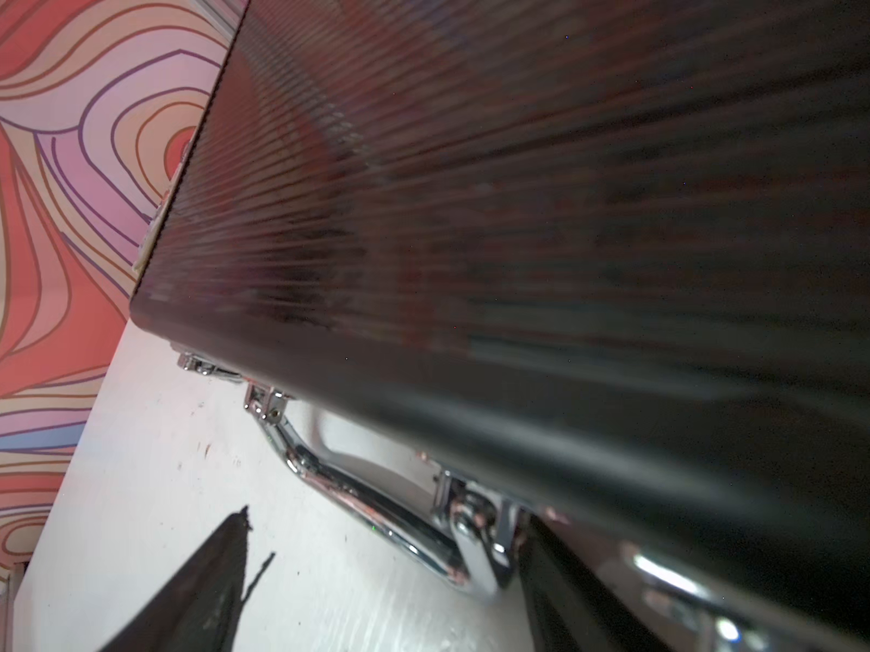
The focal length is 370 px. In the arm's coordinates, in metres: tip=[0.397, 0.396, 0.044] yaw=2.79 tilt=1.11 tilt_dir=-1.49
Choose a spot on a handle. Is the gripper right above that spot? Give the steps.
Handle: at (367, 508)
Going straight down, the gripper lands at: (435, 534)
Gap right in the picture ≈ -0.026 m
Gap up in the picture ≈ 0.007 m
Picture right, in the arm's axes = (cos(yaw), sin(yaw)) = (cos(2.79), sin(2.79)) = (-0.939, 0.344)
Picture up, in the arm's axes = (-sin(yaw), cos(yaw)) = (-0.344, -0.939)
Move = gap right * picture right + gap up * picture up = -0.026 * (-0.939, 0.344) + 0.007 * (-0.344, -0.939) = (0.022, -0.016) m
Goal = tip + move = (0.397, 0.396) + (0.022, -0.016) = (0.419, 0.380) m
Length of the move = sqrt(0.022^2 + (-0.016)^2) = 0.027 m
Lined up (within 0.02 m)? 0.027 >= 0.02, so no
